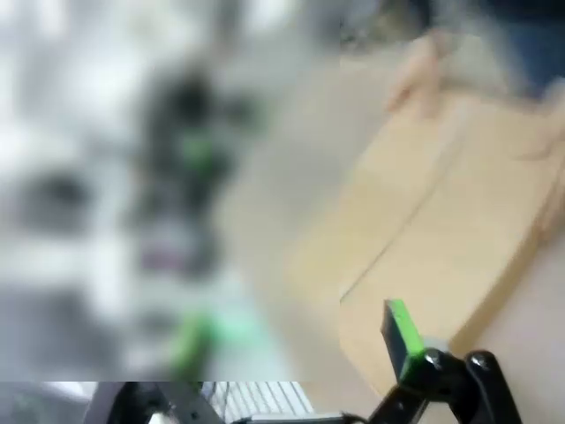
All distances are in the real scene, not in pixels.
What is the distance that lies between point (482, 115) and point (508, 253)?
7.35 inches

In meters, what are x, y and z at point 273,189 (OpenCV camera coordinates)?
(-0.024, -0.067, 0.737)

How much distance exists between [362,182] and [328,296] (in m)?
0.160

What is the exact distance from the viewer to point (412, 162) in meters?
0.377

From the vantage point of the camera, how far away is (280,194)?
710 mm

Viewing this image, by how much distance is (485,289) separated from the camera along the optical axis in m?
0.245

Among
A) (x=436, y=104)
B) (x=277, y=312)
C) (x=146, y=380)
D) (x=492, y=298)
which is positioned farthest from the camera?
(x=277, y=312)

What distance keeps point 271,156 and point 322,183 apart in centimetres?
22.3

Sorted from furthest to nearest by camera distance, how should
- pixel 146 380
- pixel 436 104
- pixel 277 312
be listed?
pixel 277 312
pixel 436 104
pixel 146 380

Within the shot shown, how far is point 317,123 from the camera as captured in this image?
0.729 metres

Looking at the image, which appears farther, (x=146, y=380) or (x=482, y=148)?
(x=482, y=148)

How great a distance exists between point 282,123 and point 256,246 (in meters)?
0.353

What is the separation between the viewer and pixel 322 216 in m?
0.455

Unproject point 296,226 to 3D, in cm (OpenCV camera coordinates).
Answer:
(2.5, 1.6, 62.9)

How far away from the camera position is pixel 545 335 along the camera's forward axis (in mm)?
255

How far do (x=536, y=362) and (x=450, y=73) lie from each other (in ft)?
1.348

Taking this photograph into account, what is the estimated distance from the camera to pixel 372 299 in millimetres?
338

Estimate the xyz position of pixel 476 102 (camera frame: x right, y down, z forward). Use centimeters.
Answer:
(25.0, -15.0, 34.6)

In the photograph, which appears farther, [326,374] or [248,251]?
[248,251]

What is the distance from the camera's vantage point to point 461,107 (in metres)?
0.359

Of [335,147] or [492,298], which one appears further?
[335,147]

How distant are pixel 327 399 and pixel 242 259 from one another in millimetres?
370

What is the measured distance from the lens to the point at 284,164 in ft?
2.455
